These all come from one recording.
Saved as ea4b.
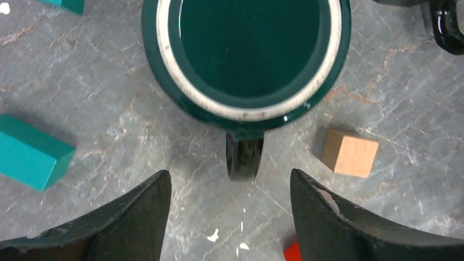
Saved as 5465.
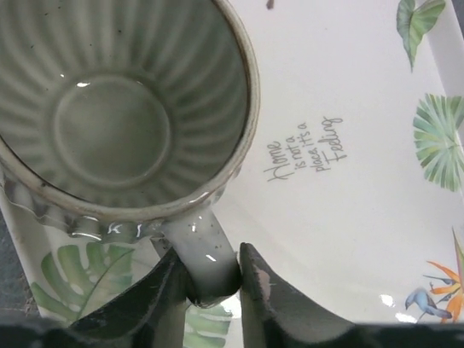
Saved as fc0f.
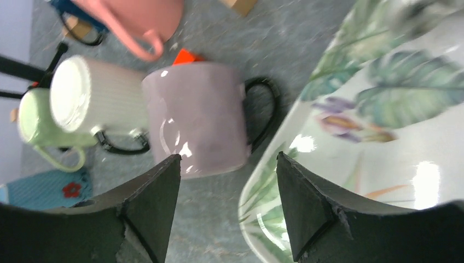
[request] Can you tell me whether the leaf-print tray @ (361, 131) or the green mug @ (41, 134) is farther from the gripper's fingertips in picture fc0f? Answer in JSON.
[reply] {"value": "green mug"}
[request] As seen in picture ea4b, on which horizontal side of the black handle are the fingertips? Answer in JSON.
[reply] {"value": "left"}
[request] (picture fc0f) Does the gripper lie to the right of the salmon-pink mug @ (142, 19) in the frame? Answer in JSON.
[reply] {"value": true}
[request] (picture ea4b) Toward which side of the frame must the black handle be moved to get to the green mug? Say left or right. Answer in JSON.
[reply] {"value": "left"}
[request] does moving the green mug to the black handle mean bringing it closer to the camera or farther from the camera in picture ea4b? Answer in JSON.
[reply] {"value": "farther"}
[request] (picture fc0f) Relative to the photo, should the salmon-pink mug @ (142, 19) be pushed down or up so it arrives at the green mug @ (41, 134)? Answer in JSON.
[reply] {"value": "down"}
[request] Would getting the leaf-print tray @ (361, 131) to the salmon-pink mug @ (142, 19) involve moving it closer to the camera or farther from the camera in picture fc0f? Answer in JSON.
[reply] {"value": "farther"}
